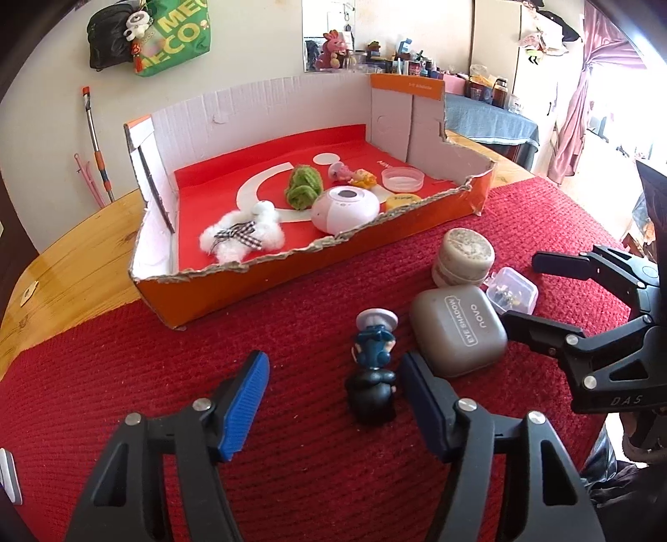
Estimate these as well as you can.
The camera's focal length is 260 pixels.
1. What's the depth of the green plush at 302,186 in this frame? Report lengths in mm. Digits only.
186
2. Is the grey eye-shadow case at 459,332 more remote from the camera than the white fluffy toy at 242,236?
No
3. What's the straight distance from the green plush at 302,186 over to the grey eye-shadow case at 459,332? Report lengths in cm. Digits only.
15.1
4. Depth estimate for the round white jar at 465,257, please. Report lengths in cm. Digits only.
12.7
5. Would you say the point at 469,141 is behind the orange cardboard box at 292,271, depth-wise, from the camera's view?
Yes
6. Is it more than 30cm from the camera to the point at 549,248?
No
